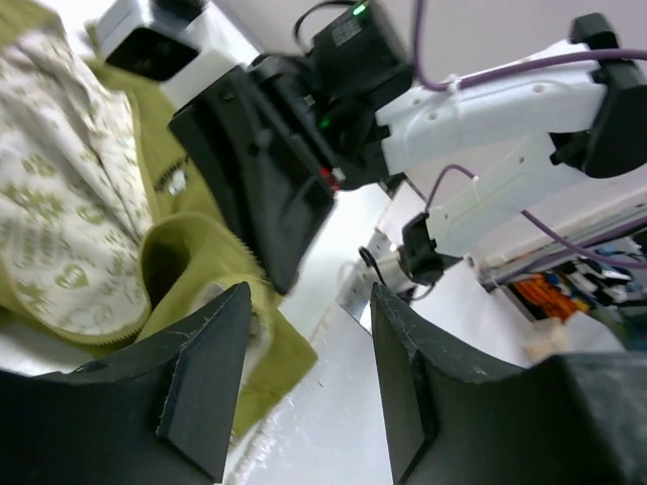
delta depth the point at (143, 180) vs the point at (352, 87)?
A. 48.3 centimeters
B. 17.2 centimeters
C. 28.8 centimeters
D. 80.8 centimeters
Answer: B
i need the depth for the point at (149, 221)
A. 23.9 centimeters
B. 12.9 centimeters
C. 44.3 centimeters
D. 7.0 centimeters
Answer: C
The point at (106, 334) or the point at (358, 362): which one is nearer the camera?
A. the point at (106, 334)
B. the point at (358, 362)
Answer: A
